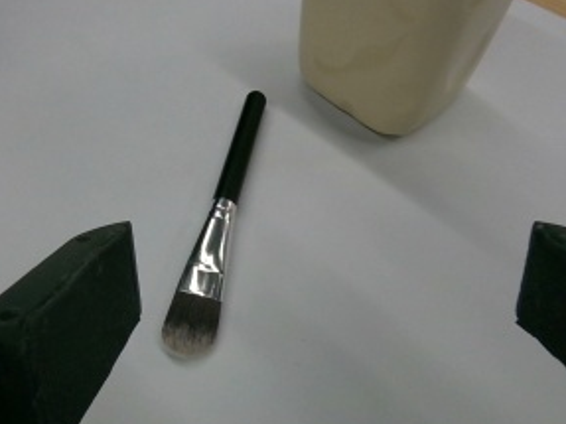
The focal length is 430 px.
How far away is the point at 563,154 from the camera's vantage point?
22.8 centimetres

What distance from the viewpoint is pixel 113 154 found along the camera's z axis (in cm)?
21.6

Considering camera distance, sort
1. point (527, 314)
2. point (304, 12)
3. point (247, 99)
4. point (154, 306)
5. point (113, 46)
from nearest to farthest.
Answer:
point (527, 314)
point (154, 306)
point (304, 12)
point (247, 99)
point (113, 46)

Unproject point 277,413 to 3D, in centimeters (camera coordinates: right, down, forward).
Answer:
(-0.2, 7.3, 15.6)

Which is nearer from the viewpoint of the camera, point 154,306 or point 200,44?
point 154,306

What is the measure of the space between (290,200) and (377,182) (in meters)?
0.045

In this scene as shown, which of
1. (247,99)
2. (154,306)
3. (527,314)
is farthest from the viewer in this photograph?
(247,99)

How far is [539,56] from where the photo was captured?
27.1 centimetres

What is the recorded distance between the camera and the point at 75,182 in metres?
0.207

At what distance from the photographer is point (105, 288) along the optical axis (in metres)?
0.079

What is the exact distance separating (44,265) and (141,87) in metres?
0.189

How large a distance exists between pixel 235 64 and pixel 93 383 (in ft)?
0.707

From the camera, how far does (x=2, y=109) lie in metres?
0.230

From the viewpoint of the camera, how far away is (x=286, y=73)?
253mm

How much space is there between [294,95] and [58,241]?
0.467 ft

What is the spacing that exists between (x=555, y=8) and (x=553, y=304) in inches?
13.85

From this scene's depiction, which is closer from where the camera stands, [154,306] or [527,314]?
[527,314]

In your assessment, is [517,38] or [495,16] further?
[517,38]

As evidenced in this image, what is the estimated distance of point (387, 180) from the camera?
21.4 centimetres

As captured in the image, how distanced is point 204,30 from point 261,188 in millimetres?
127

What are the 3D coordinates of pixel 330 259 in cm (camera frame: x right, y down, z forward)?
(2.1, 2.1, 19.0)

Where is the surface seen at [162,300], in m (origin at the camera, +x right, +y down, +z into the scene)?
(-0.049, 0.037, 0.177)

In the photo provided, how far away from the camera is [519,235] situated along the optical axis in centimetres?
20.0
